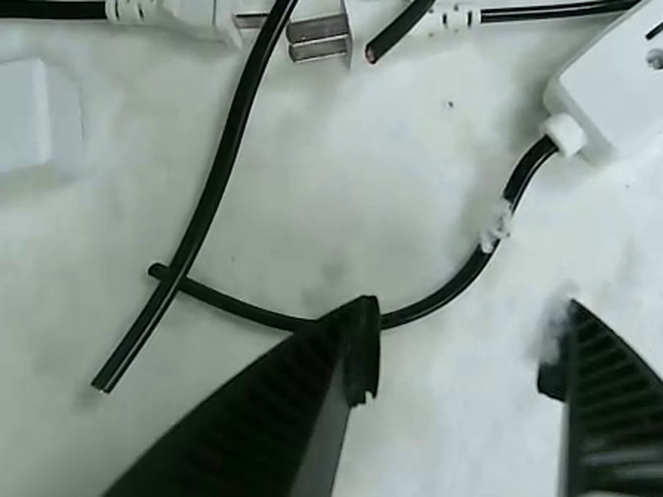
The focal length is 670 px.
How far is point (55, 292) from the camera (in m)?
0.179
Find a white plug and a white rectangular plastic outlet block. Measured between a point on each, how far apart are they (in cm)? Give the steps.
White plug: at (330, 36), depth ≈ 18.1 cm
White rectangular plastic outlet block: at (8, 116), depth ≈ 17.2 cm
Offset across the image ≈ 8.5 cm
Depth offset = 18.1 - 17.2 = 0.9 cm
Distance = √(offset across the image² + depth offset²) = √(8.5² + 0.9²) = 8.5 cm
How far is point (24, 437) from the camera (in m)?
0.171
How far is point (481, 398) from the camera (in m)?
0.173
